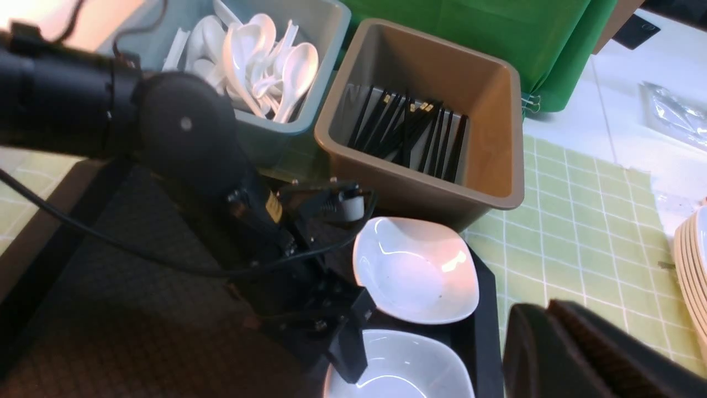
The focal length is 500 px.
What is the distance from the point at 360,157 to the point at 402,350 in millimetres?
190

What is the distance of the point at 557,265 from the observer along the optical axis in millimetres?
586

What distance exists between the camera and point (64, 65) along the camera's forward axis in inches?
9.35

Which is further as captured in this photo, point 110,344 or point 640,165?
point 640,165

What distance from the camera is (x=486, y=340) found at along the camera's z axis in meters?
0.46

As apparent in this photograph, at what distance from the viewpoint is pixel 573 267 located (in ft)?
1.93

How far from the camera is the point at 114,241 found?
0.33 metres

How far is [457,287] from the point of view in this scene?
0.51 metres

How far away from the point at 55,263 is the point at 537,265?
0.49 meters

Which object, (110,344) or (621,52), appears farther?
(621,52)

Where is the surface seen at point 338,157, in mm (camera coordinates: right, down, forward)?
(-24, -52, 501)

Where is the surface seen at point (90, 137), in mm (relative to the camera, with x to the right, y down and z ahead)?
(-136, -36, 253)

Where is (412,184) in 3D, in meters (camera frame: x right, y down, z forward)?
(0.051, -0.024, 0.508)

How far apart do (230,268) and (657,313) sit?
48.5 cm

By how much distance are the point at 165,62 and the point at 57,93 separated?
400mm

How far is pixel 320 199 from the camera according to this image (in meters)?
0.35

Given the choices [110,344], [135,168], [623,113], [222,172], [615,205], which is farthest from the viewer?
[623,113]

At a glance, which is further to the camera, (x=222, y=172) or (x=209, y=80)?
(x=209, y=80)

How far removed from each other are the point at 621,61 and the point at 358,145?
683 millimetres

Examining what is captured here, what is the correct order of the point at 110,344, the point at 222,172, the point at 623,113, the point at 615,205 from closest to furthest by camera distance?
the point at 222,172, the point at 110,344, the point at 615,205, the point at 623,113

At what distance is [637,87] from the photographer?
0.95 meters

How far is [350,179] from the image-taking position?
53.4 centimetres

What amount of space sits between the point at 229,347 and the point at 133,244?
141mm
